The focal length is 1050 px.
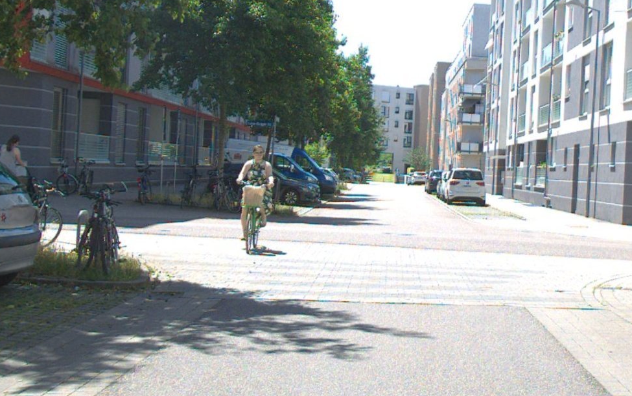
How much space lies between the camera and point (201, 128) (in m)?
62.0

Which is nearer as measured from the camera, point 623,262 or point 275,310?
point 275,310

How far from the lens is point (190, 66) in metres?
33.6

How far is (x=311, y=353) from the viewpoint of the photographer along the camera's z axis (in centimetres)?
882

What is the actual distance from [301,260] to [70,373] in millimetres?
9377

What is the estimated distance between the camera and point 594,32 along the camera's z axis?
37.9 m

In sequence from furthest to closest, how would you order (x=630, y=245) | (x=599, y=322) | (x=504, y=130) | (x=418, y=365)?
(x=504, y=130) → (x=630, y=245) → (x=599, y=322) → (x=418, y=365)

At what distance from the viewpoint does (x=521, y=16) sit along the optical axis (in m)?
60.4

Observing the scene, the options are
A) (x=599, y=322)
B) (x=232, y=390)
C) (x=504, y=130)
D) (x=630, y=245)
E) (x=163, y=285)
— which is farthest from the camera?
(x=504, y=130)

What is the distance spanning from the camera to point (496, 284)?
47.6ft

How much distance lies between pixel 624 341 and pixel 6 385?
212 inches

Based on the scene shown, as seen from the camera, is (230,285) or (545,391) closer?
(545,391)

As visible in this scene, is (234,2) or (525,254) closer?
(525,254)

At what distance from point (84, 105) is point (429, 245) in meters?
23.4

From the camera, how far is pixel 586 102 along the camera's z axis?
38.5 metres

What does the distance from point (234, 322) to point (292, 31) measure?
24115 mm

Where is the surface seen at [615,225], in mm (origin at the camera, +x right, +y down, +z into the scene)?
(9227, 825, 31612)

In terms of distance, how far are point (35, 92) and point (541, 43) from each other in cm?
2796

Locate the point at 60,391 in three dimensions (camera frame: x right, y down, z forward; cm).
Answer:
(-169, 123, 726)

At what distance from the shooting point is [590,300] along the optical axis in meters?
12.8

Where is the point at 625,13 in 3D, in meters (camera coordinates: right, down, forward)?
(10.00, -5.71, 33.03)

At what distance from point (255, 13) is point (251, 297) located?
63.6ft

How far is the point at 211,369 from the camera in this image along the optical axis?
793cm
